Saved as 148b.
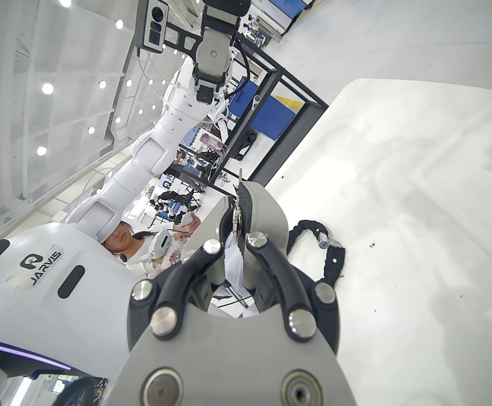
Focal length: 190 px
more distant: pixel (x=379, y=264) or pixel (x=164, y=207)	pixel (x=164, y=207)
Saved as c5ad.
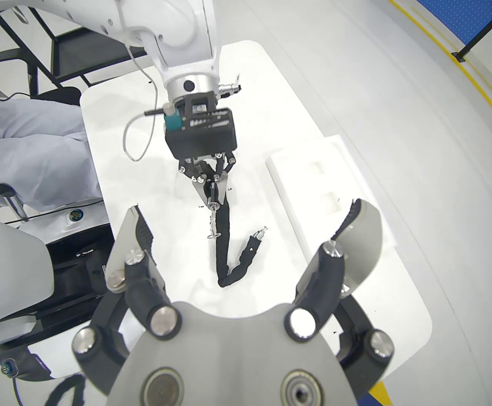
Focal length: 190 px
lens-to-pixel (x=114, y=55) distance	80.4 centimeters
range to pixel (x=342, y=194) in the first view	42.4 centimeters
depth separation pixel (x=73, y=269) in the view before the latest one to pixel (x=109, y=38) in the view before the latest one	266.9 centimeters
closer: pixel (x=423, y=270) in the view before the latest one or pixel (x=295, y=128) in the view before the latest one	pixel (x=423, y=270) in the view before the latest one
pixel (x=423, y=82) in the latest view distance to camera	148.6 centimeters
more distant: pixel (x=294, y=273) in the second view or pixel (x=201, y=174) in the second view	pixel (x=294, y=273) in the second view
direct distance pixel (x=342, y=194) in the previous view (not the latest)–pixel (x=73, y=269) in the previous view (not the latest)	58.5 centimeters
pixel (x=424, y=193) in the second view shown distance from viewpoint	116.9 centimeters
